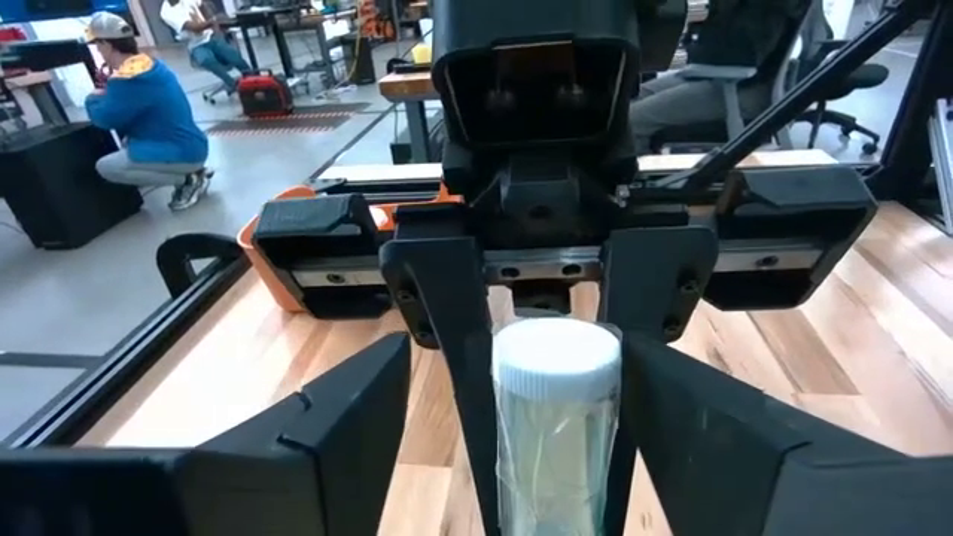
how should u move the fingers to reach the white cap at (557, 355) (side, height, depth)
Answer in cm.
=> Right 0.5cm, up 0.8cm, back 1.4cm.
